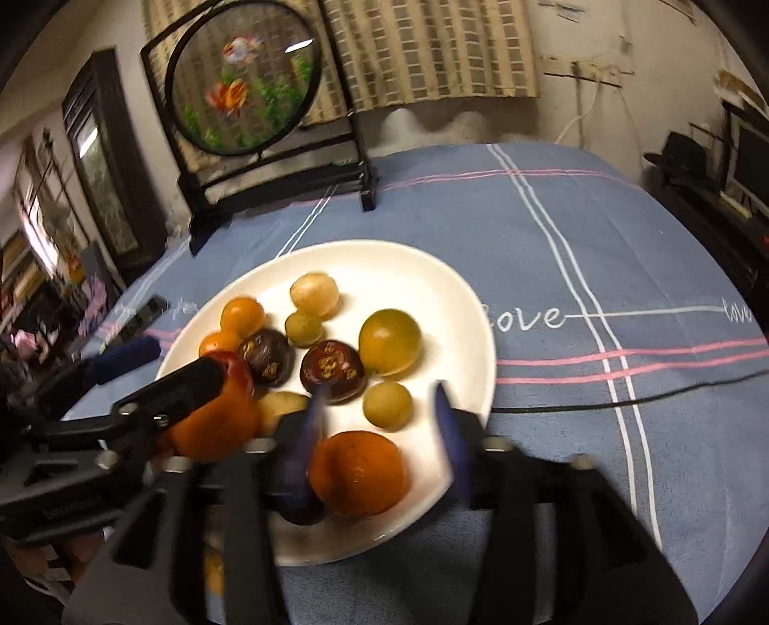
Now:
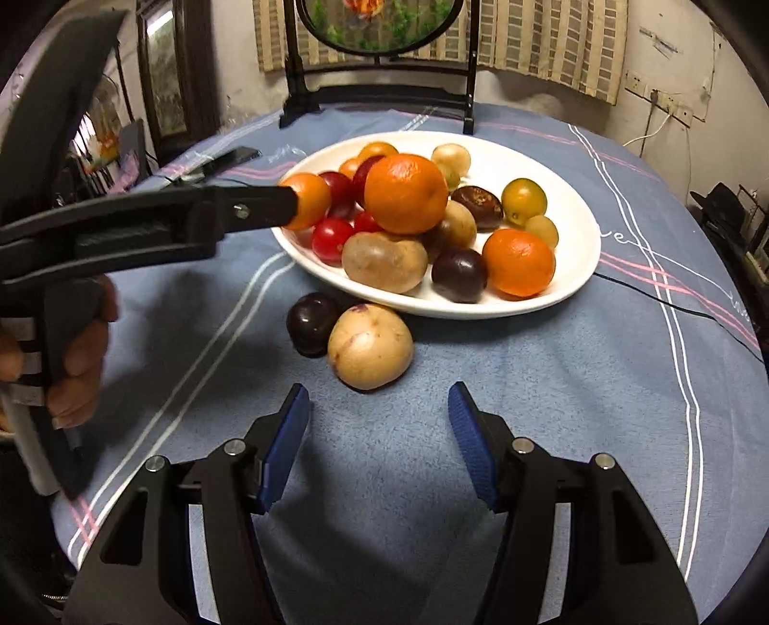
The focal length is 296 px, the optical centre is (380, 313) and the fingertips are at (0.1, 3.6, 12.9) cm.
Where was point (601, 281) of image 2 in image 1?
[517, 420]
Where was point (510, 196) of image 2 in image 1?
[366, 345]
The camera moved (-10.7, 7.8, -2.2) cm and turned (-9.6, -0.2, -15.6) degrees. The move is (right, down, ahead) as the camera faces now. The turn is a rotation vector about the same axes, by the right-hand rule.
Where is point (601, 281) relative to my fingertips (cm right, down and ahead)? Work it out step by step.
Match in image 1: (517, 420)
Lens distortion: too large to triangulate
Estimated depth ≈ 17.8 cm
Right of the camera ≈ 16.8 cm
Down from the camera ≈ -2.4 cm
From the fingertips = (right, down, depth) − fingertips = (16.8, -2.4, 17.8) − (0.1, 3.6, 12.9) = (16.7, -6.0, 4.9) cm
Between the fingers? no
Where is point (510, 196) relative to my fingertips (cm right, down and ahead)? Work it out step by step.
Match in image 1: (366, 345)
Lens distortion: too large to triangulate
Estimated depth ≈ 19.7 cm
Right of the camera ≈ 9.9 cm
Down from the camera ≈ -8.9 cm
From the fingertips = (right, down, depth) − fingertips = (9.9, -8.9, 19.7) − (0.1, 3.6, 12.9) = (9.8, -12.5, 6.8) cm
Between the fingers? no
